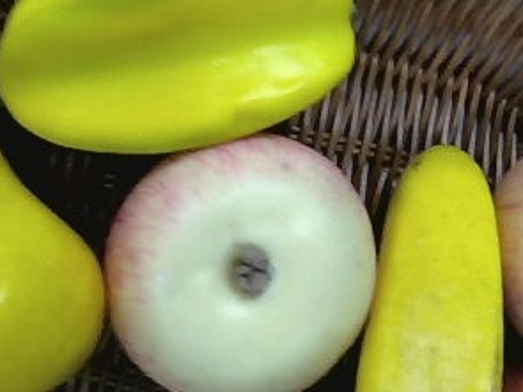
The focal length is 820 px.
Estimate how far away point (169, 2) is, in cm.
21.3
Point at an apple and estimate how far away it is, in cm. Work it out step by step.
Location: (240, 250)
Edge pixels: (111, 306), (374, 242)
Apparent size = sqrt((374 - 111)^2 + (306 - 242)^2) = 271 px
Actual size: about 7.5 cm
Depth = focal length * actual size / apparent size = 820 * 7.5 / 271 = 22.7 cm
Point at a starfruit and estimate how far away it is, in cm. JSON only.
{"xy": [185, 36], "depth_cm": 21.6}
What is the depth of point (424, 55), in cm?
28.6
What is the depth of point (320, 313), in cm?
21.5
